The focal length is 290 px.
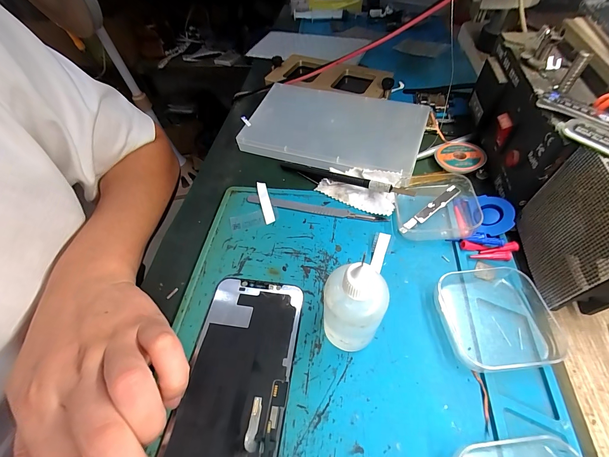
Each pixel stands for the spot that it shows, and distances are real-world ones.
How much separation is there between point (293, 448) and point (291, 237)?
14.5cm

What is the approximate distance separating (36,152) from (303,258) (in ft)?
0.69

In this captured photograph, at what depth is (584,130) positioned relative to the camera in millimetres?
168

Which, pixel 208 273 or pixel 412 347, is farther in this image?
pixel 208 273

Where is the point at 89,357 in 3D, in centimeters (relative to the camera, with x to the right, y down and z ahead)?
(-11.8, 7.1, 15.8)

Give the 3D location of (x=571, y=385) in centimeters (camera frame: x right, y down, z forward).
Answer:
(16.3, 9.6, 17.6)

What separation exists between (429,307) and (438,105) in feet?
0.81

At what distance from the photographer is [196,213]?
0.28 m

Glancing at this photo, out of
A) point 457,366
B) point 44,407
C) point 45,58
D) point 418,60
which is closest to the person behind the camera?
point 44,407

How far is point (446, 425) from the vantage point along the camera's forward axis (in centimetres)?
16.4

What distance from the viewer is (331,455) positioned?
159mm

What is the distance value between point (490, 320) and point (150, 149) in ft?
1.17

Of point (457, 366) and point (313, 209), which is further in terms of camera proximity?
point (313, 209)

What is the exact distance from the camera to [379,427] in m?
0.17

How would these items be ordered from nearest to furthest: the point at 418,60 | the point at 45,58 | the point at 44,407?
the point at 44,407 → the point at 45,58 → the point at 418,60

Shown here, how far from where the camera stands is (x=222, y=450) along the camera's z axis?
0.531 feet

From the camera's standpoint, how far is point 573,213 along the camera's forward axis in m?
0.18

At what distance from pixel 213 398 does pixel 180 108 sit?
58.39 inches

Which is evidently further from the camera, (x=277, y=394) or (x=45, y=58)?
(x=45, y=58)

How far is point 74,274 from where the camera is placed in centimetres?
20.7

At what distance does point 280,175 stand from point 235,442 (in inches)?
8.80

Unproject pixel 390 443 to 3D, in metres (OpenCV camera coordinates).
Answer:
(0.048, 0.120, 0.161)

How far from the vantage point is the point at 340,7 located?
1.658 ft
